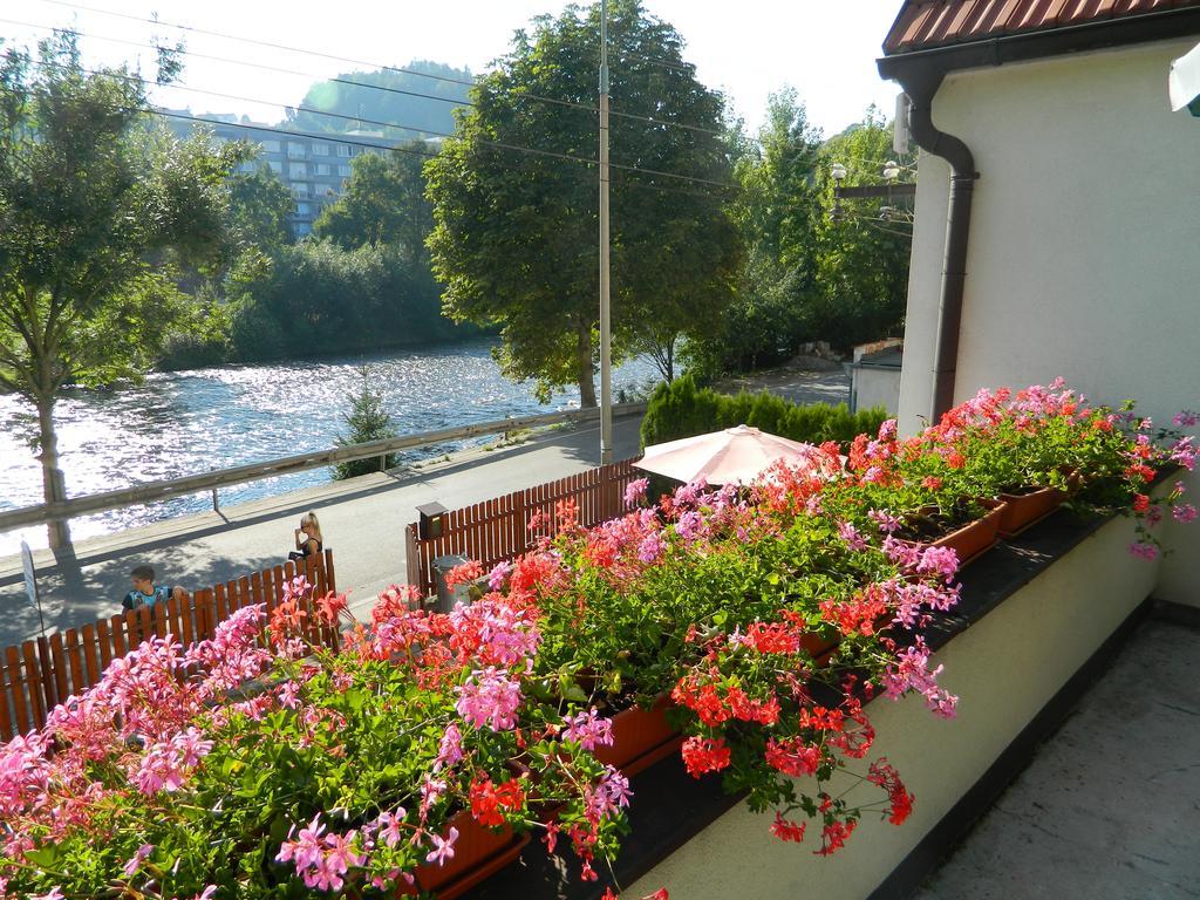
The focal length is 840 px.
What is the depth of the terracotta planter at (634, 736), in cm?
225.2
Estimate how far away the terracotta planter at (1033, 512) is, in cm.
430.5
